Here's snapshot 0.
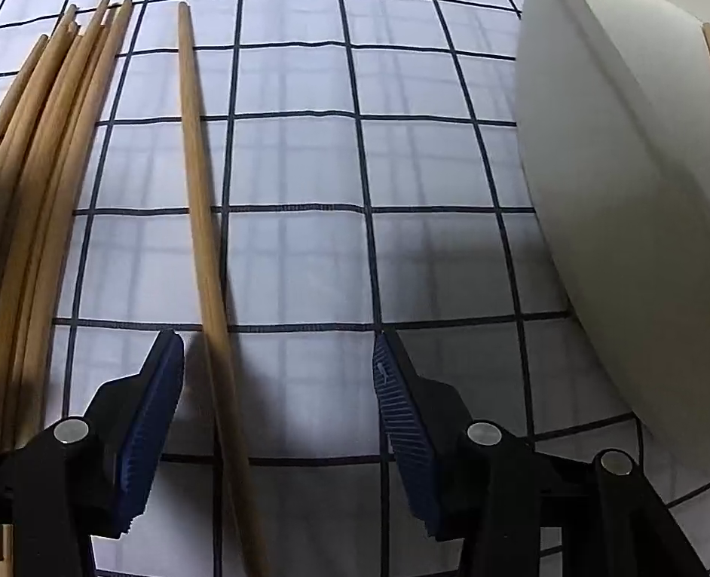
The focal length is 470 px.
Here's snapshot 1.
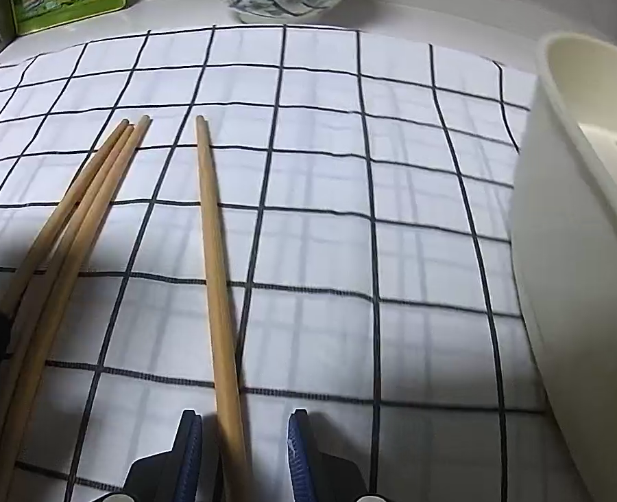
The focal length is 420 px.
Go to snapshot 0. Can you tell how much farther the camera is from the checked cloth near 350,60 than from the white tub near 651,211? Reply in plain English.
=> The depth gap between the white tub near 651,211 and the farther checked cloth near 350,60 is 89 mm.
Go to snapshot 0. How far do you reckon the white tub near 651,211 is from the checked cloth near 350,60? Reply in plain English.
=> The segment joining the white tub near 651,211 and the checked cloth near 350,60 has a length of 135 mm.
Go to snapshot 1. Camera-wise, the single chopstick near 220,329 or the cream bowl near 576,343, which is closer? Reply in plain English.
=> Depth-wise, of the single chopstick near 220,329 and the cream bowl near 576,343, the nearer is the cream bowl.
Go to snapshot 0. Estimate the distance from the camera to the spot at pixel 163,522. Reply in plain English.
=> From the look of it, the spot at pixel 163,522 is 113 mm from the camera.
